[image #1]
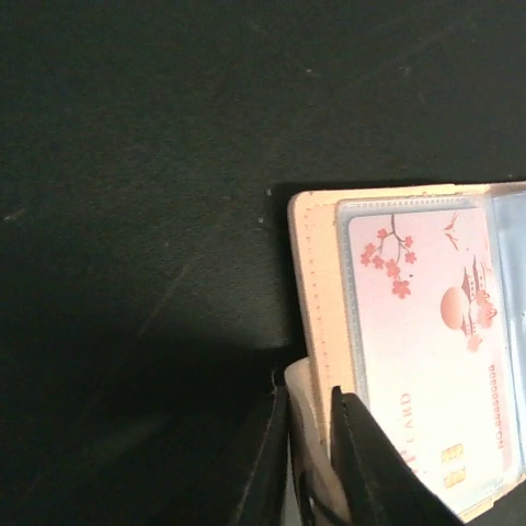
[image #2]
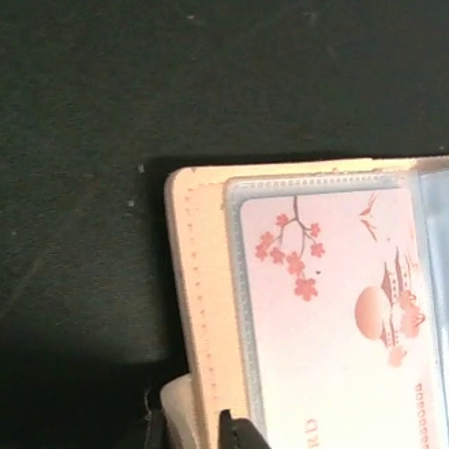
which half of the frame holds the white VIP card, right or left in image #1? right
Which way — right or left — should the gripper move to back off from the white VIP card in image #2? left
